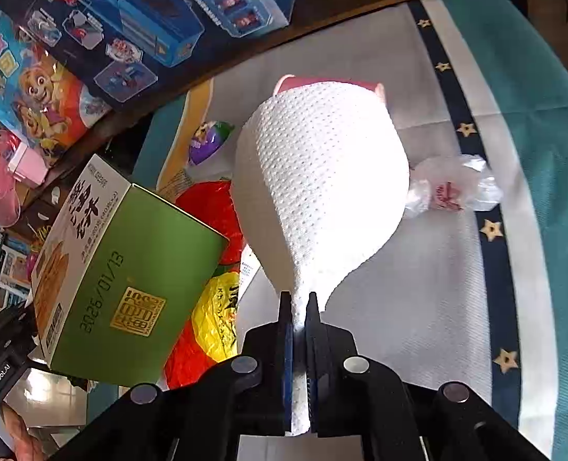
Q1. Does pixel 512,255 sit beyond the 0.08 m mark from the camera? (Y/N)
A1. Y

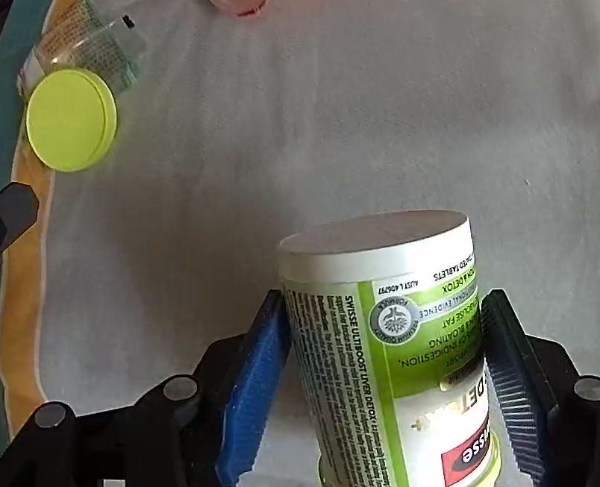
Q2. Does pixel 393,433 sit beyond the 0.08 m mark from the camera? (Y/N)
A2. Y

